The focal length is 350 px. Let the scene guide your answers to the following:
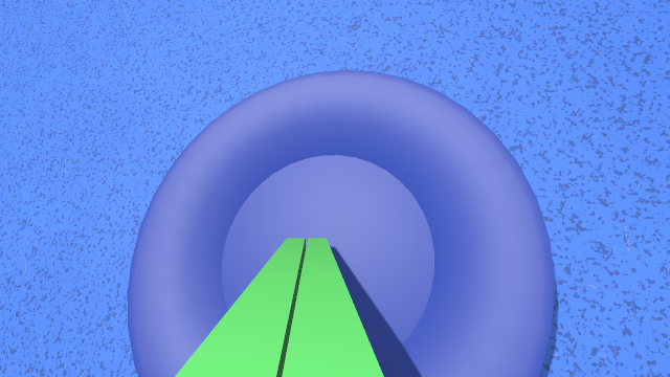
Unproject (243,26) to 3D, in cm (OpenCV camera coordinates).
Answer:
(-4.8, -8.5, 18.1)

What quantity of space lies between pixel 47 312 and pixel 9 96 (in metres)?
0.146

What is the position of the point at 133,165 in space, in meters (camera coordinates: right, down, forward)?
(-0.098, -0.011, 0.168)

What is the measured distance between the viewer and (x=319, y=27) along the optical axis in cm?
16.8

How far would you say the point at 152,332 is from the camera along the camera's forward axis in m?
0.121

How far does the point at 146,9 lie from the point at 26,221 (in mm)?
135

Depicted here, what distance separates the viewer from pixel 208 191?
13.9 cm

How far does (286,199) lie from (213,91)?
7.5 cm

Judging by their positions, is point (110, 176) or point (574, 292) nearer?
point (574, 292)

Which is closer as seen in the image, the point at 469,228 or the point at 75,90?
the point at 469,228

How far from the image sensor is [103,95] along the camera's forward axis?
0.191 meters

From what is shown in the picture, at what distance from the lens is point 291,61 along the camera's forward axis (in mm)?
165

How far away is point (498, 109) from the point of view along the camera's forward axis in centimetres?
13.1

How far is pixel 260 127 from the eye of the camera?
14.1 cm

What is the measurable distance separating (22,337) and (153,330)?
8.0cm

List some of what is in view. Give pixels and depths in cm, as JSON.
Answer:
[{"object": "plate", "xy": [382, 212], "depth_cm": 12.5}]

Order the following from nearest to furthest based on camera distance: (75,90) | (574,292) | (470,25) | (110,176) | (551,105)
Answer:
(574,292)
(551,105)
(470,25)
(110,176)
(75,90)

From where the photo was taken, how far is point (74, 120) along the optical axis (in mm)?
190
